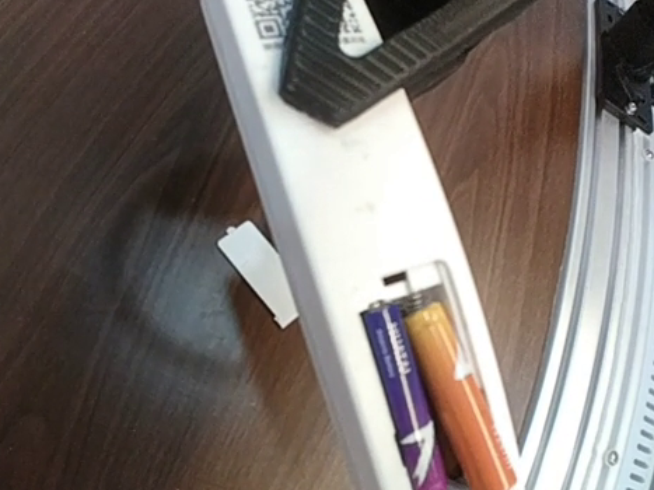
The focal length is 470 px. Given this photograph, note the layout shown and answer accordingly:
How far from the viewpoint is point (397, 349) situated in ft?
0.294

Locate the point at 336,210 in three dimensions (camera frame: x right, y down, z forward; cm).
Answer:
(0.2, -0.7, 9.0)

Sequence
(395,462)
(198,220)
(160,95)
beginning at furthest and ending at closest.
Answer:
1. (160,95)
2. (198,220)
3. (395,462)

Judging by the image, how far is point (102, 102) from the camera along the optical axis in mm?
285

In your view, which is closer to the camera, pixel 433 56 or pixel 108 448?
pixel 433 56

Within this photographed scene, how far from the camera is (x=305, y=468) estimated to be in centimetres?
23.2

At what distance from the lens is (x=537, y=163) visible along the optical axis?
0.337 m

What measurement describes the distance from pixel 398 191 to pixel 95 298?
209 millimetres

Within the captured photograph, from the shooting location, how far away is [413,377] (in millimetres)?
90

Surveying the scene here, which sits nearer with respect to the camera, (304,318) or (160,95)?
(304,318)

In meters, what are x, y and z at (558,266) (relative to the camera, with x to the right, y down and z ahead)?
(0.164, 0.013, 0.308)

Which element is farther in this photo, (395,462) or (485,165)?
(485,165)

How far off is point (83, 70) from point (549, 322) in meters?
0.368

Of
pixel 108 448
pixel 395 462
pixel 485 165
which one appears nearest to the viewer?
pixel 395 462

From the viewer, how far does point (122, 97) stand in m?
0.289

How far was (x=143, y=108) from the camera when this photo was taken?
11.38 inches

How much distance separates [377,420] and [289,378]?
170 mm

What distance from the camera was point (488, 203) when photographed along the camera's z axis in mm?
313

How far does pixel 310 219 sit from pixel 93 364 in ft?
0.655

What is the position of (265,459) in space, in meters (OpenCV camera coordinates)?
(-0.032, 0.113, 0.230)

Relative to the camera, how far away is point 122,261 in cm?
25.2

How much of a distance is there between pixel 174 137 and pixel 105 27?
125mm

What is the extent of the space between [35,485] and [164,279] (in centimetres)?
14.0
